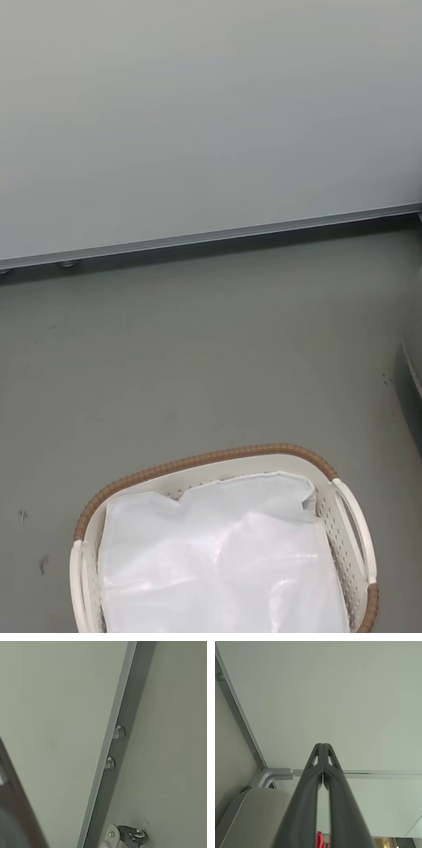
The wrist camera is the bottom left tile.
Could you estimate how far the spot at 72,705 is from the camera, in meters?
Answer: Around 0.778 meters
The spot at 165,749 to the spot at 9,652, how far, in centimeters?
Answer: Around 38.8 centimeters
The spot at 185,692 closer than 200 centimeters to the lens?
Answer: Yes
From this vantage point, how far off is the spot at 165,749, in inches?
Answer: Around 32.3 inches
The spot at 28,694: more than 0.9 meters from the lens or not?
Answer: No
